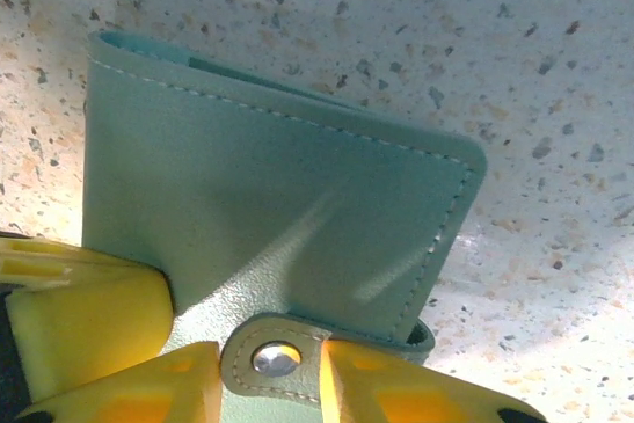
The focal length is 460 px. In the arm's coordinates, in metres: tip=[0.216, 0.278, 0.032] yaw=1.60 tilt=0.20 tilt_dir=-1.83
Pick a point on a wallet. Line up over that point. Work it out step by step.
Wallet: pixel (292, 209)
Going straight down, the gripper lands at: (272, 360)
Offset right in the image ≈ 0.003 m
Offset up in the image ≈ 0.033 m
Image right, in the arm's axes = (cos(yaw), sin(yaw)) = (cos(1.60), sin(1.60)) = (-0.029, 1.000)
Image up, in the arm's axes = (-sin(yaw), cos(yaw)) = (-1.000, -0.029)
Move = offset right * image right + offset up * image up = 0.003 * (-0.029, 1.000) + 0.033 * (-1.000, -0.029) = (-0.033, 0.002) m
Goal = tip + move = (0.216, 0.278) + (-0.033, 0.002) = (0.183, 0.280) m
Length of the move = sqrt((-0.033)^2 + 0.002^2) = 0.033 m
Lined up to begin with (within 0.02 m)? 0.033 >= 0.02, so no
